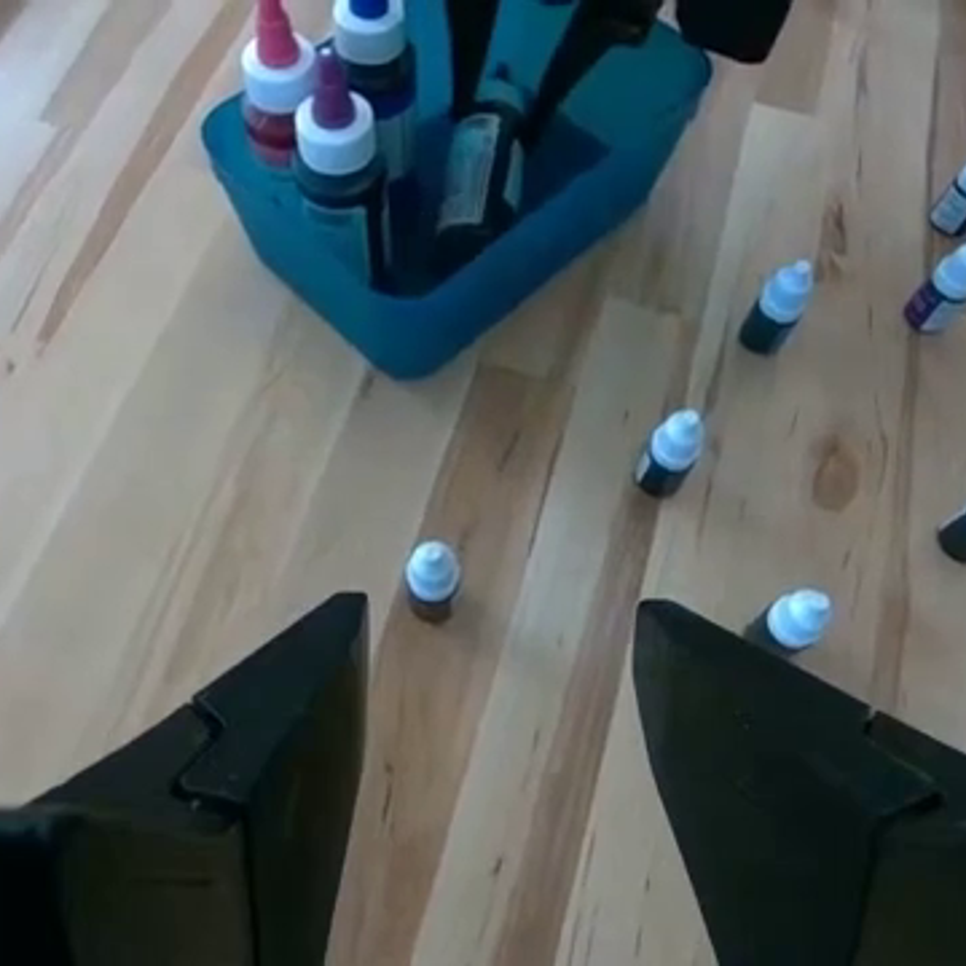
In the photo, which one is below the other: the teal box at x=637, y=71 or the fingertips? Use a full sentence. The fingertips appear below the teal box at x=637, y=71 in the photo.
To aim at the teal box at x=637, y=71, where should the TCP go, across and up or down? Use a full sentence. To center the teal box at x=637, y=71 on the tool axis, the gripper moves 2.9 in right and 3.9 in up.
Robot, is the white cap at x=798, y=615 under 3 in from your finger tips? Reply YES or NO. NO
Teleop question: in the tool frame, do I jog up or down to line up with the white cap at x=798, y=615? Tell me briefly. Go down.
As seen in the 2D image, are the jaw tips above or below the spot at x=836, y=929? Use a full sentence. In the 2D image, the jaw tips are above the spot at x=836, y=929.
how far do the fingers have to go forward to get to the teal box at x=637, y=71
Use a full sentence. In the gripper's forward direction, the gap from the tips to the teal box at x=637, y=71 measures 12.4 in.
